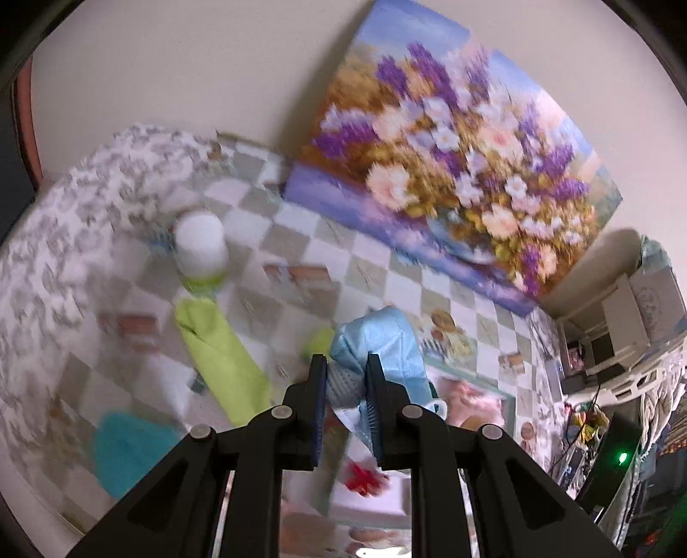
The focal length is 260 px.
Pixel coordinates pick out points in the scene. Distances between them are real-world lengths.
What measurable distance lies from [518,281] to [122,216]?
0.741m

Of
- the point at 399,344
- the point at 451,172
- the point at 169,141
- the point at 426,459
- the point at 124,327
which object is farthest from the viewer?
the point at 169,141

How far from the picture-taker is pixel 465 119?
11.60 inches

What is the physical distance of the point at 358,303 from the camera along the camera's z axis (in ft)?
1.240

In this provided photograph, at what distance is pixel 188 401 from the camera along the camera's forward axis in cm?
23.7

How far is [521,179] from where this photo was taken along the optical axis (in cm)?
33.4

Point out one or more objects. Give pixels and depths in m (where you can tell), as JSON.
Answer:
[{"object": "light blue face mask", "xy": [382, 339]}, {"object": "upright white roll", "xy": [200, 247], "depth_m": 0.218}, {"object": "teal cloth", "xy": [129, 447]}, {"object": "lime cloth", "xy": [219, 352], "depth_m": 0.275}, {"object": "flower painting", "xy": [451, 172], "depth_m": 0.354}]

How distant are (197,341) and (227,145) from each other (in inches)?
14.17

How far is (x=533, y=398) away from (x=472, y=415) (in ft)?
0.914

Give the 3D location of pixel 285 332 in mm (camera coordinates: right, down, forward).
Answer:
(-71, 47, 320)

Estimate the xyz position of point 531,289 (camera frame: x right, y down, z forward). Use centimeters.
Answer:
(41.5, -1.2, 47.0)

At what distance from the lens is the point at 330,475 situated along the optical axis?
0.254 metres

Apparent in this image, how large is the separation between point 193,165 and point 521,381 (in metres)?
0.777

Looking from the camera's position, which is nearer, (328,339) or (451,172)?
(328,339)

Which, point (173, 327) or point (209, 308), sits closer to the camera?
point (173, 327)

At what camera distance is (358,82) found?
283mm

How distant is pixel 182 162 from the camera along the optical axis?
38.2cm

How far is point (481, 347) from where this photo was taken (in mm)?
429
